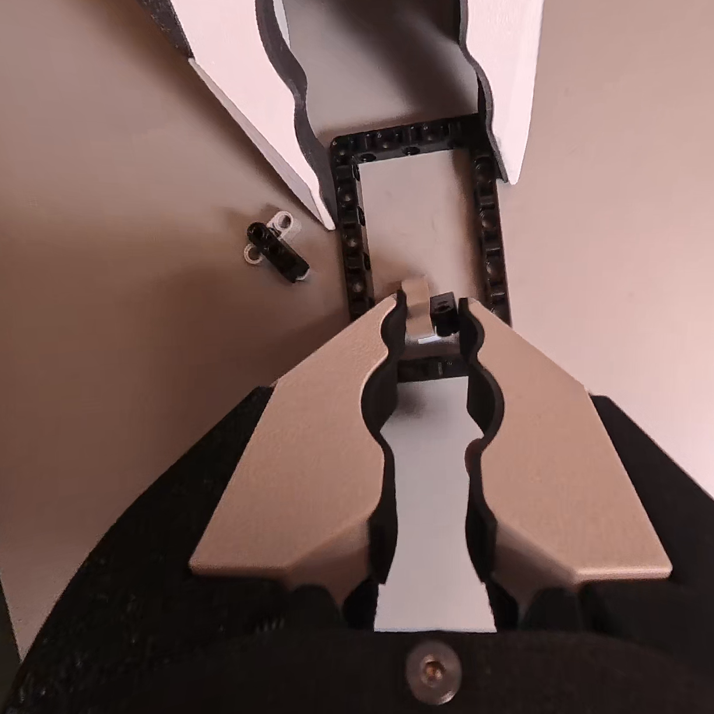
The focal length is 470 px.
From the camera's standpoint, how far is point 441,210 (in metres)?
0.165

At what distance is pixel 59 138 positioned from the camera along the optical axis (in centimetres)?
20.5

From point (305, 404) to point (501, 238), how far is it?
3.89 inches

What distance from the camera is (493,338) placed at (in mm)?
107

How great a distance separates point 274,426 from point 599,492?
0.057 m

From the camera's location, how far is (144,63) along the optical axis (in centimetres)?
19.3

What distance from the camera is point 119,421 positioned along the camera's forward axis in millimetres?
208

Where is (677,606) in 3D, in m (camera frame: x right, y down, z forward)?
(0.041, 0.031, 0.054)

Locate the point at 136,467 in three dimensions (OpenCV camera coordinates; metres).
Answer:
(-0.083, 0.043, 0.208)

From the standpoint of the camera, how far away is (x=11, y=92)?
8.24 inches

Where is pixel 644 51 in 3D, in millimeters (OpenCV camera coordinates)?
(98, -104, 140)

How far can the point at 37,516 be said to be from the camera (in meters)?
0.222

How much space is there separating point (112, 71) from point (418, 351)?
6.29 inches

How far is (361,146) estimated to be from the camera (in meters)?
0.166

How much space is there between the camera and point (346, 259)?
17.1cm
